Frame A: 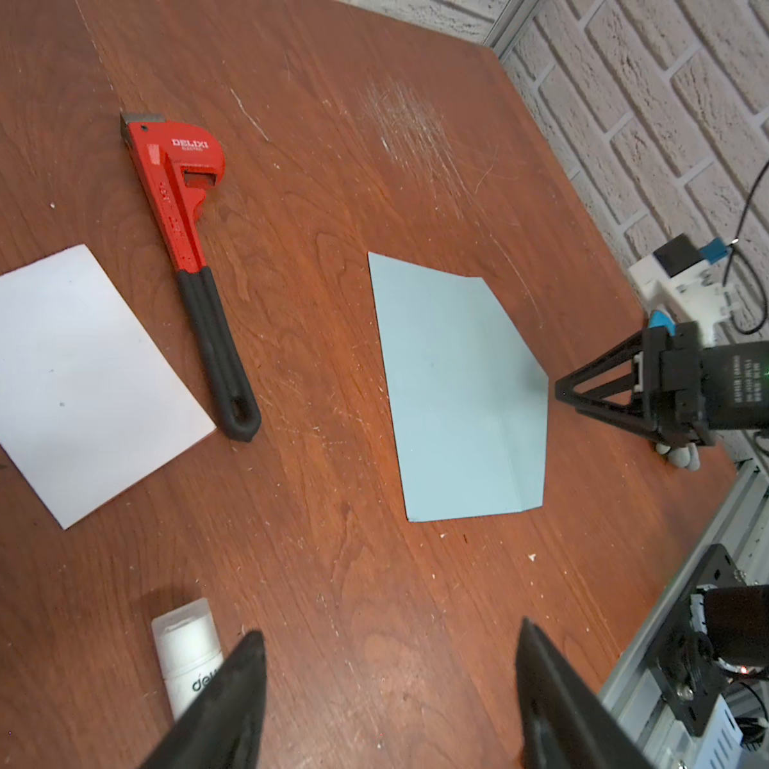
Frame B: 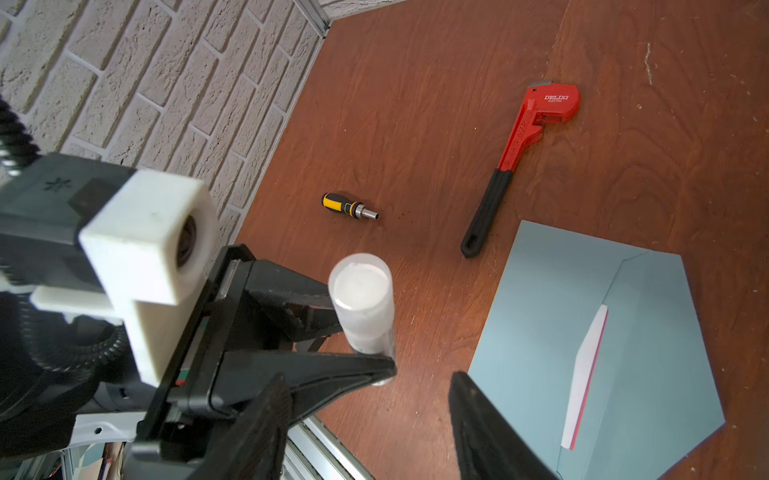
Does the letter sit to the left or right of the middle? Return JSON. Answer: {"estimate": "right"}
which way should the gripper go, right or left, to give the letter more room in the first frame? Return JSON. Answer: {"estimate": "right"}
